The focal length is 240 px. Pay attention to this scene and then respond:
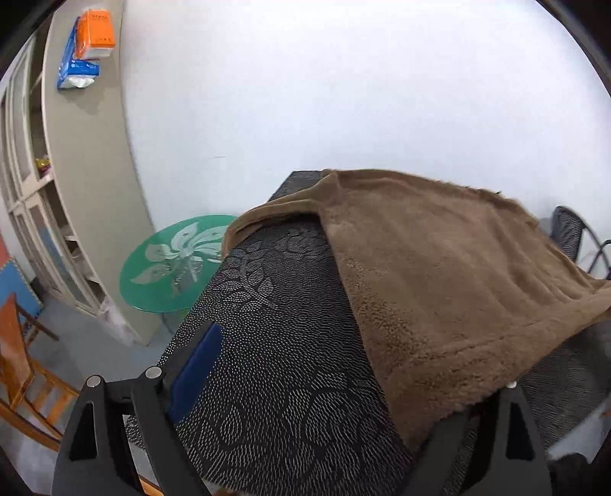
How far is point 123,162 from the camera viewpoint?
0.615 meters

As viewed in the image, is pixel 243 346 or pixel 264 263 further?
pixel 264 263

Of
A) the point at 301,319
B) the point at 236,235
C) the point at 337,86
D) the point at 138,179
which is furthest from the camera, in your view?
the point at 138,179

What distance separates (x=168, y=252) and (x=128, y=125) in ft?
1.777

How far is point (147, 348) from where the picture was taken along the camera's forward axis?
0.799m

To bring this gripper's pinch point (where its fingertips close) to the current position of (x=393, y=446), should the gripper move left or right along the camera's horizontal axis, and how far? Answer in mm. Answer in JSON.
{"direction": "right", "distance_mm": 62}

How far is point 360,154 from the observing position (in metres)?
0.604

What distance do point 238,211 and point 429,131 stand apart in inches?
25.94

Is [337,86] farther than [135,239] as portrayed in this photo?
No

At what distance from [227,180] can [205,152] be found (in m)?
0.121

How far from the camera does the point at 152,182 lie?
71.8 centimetres

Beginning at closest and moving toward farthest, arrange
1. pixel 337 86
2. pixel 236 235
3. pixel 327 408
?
pixel 327 408, pixel 236 235, pixel 337 86

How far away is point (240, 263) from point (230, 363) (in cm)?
13.7

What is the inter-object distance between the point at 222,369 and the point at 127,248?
806 millimetres

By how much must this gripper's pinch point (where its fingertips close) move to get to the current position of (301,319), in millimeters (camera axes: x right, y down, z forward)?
(-2, 22, 83)

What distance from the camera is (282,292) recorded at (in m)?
0.242

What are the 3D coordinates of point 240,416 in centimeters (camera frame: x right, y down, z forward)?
(-4.6, 11.4, 13.7)

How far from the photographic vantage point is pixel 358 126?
1.821ft

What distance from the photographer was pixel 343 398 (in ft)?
0.488

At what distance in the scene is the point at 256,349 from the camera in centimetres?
18.7

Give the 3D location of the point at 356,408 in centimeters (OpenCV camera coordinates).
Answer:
(3.8, 10.8, 14.1)

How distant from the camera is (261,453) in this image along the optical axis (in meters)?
0.114

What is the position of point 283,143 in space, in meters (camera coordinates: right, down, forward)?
(-0.057, -0.332, 0.615)

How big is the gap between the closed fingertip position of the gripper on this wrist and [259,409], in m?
0.083

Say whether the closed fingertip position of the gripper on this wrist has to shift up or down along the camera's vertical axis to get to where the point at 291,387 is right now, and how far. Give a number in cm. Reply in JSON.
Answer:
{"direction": "down", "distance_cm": 6.3}

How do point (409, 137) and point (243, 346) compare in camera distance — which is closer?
point (243, 346)

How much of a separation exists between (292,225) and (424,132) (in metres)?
0.497
